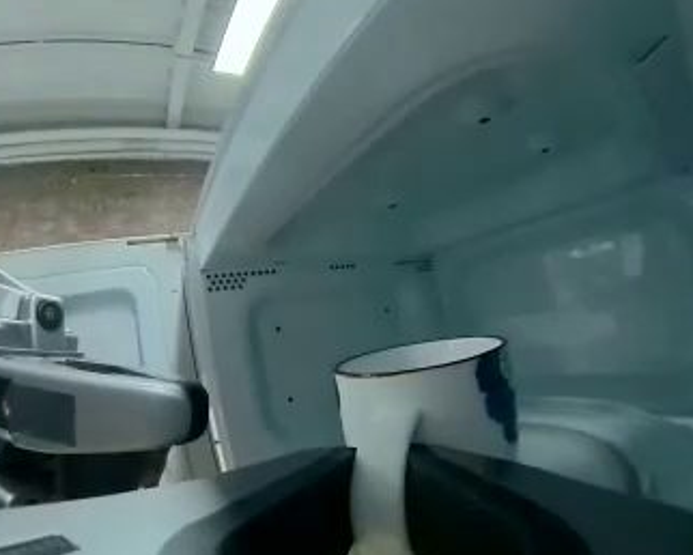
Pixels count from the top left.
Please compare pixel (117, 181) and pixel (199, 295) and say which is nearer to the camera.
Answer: Pixel (199, 295).
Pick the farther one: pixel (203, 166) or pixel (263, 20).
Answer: Pixel (203, 166).
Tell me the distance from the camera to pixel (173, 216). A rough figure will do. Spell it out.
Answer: Two hundred eighty-two centimetres.
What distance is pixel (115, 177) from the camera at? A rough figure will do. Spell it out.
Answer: Two hundred fifty-nine centimetres.
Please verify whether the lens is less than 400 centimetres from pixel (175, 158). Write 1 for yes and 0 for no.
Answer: 1
